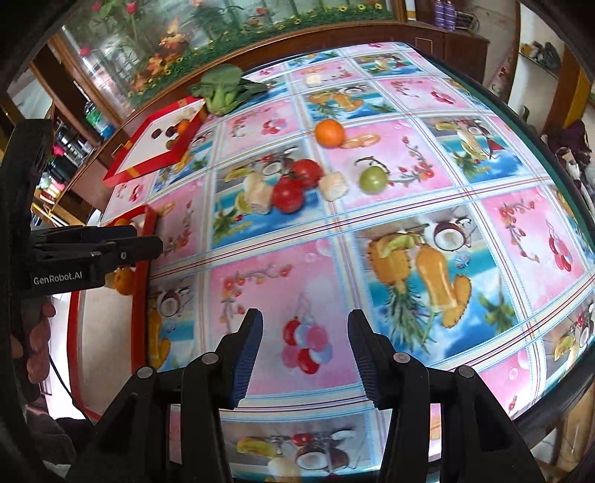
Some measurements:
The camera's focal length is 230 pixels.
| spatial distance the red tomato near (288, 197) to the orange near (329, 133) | 9.7 centimeters. |
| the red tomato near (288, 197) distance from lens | 20.7 centimeters. |
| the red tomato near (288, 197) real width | 3.2 centimeters. |
